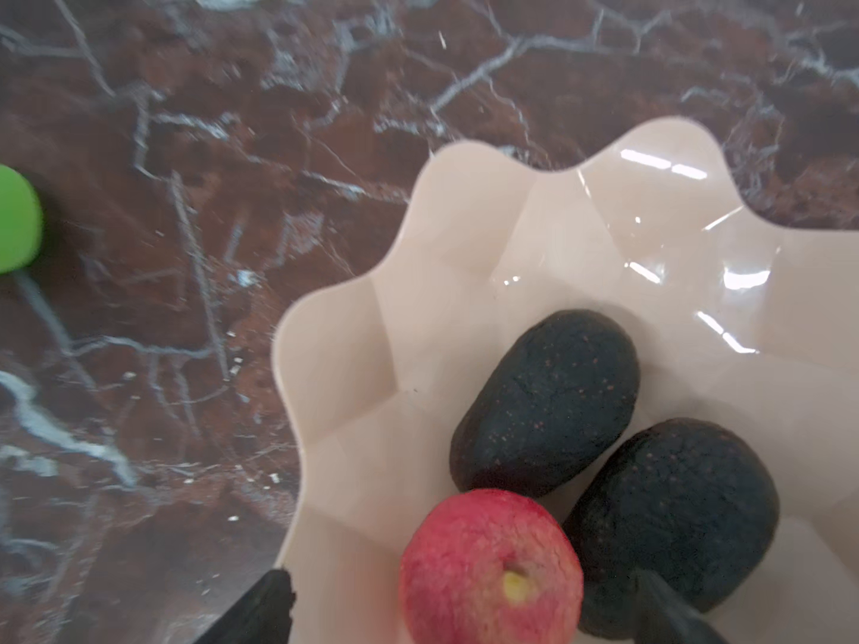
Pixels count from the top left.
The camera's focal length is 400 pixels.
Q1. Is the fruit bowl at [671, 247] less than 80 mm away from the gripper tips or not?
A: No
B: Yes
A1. A

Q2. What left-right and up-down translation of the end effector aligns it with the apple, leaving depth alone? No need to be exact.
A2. 11 mm to the right and 20 mm down.

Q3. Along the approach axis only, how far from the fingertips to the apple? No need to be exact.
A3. 13 mm.

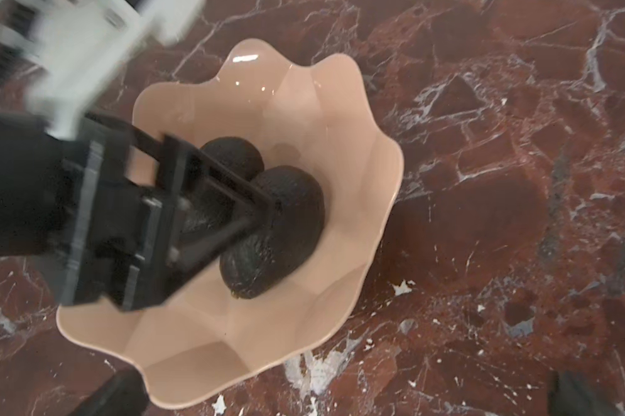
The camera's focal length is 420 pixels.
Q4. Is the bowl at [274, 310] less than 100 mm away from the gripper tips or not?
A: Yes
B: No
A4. B

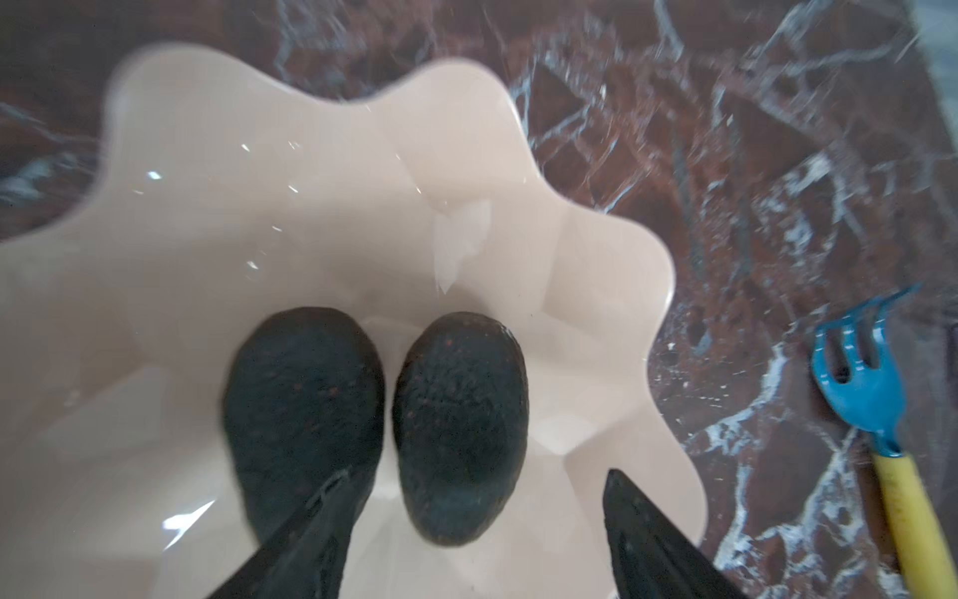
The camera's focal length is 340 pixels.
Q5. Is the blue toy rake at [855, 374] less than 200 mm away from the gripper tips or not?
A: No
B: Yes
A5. A

